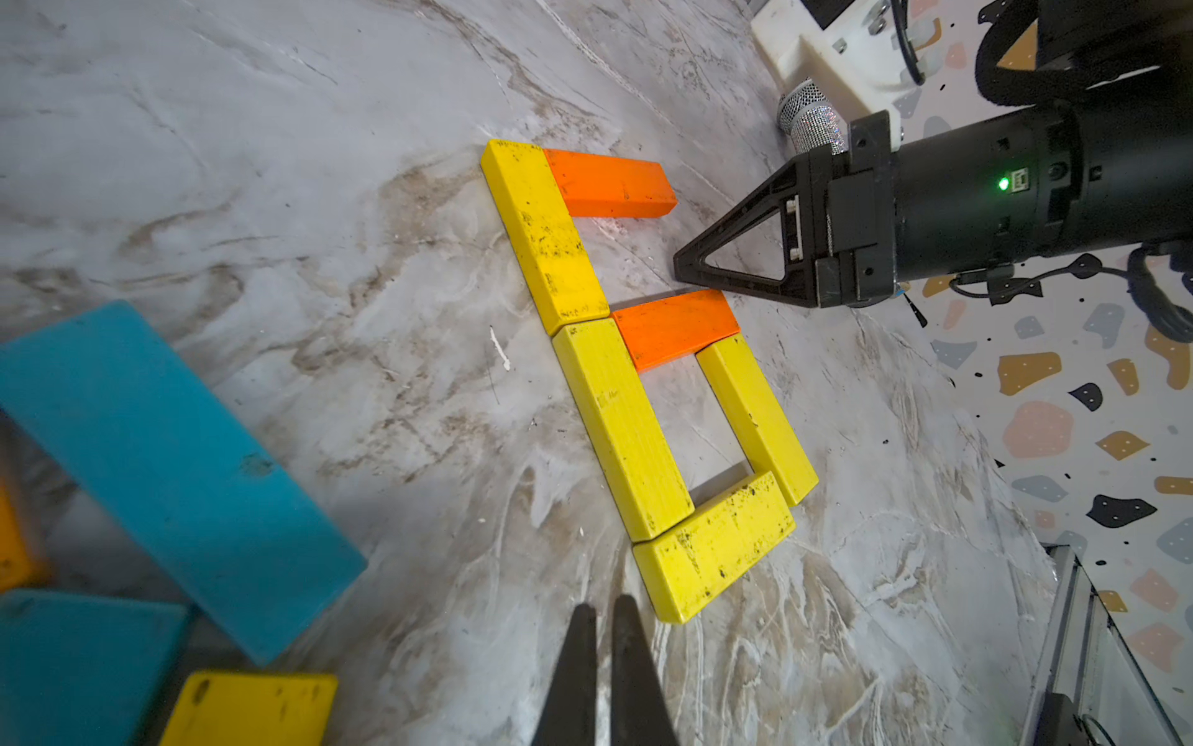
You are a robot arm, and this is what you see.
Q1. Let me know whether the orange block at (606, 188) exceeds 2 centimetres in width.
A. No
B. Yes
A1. B

